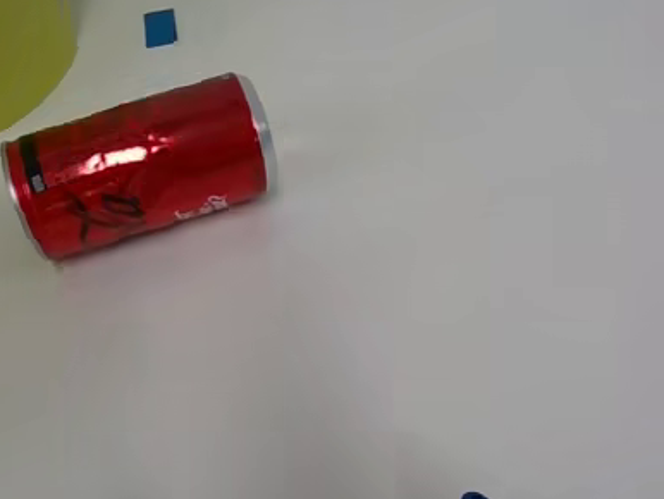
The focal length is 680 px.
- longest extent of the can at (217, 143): 10 cm
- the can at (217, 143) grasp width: 5 cm
